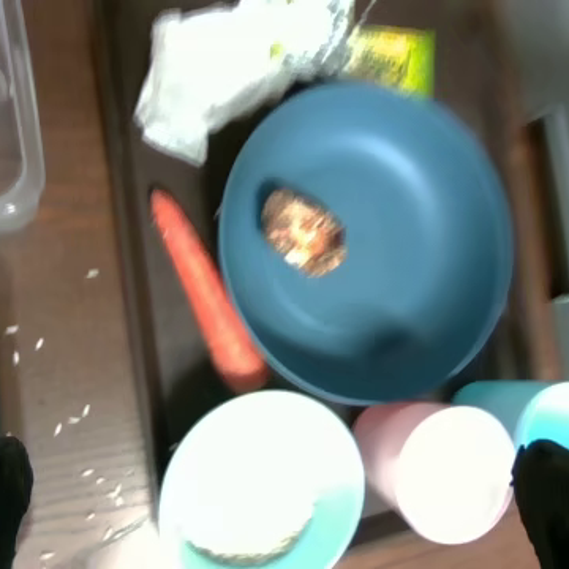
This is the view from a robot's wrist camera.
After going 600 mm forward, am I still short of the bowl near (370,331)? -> Nope
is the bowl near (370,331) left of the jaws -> Nope
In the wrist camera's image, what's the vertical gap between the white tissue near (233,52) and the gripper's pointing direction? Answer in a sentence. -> In the tool frame, the up-or-down offset from the tool line to the white tissue near (233,52) is 61 mm up.
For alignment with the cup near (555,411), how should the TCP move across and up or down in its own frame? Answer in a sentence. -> To center the cup near (555,411) on the tool axis, the gripper moves 188 mm right and 156 mm down.
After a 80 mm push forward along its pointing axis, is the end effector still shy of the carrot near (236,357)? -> Yep
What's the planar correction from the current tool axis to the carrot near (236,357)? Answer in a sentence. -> In gripper coordinates, pointing the fingers straight at the carrot near (236,357) calls for a shift of 24 mm left and 102 mm down.
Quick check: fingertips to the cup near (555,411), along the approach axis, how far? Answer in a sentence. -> The fingertips would draw level with the cup near (555,411) after a forward move of 201 mm.
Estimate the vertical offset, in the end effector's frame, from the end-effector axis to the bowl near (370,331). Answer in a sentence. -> The gripper's vertical error to the bowl near (370,331), expressed in its own frame, is 118 mm down.
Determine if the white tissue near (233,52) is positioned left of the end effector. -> Yep
